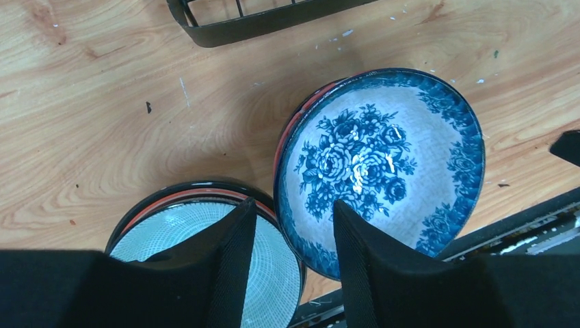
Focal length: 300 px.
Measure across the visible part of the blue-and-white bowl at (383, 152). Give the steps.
Physical span ≈ 11.5 cm
Opposite edges: (274, 194), (483, 144)
Span in pixels = √((483 - 274)² + (194 - 144)²) = 215 px
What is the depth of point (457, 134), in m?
0.163
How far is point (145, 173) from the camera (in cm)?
22.8
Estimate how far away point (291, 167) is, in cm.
17.1
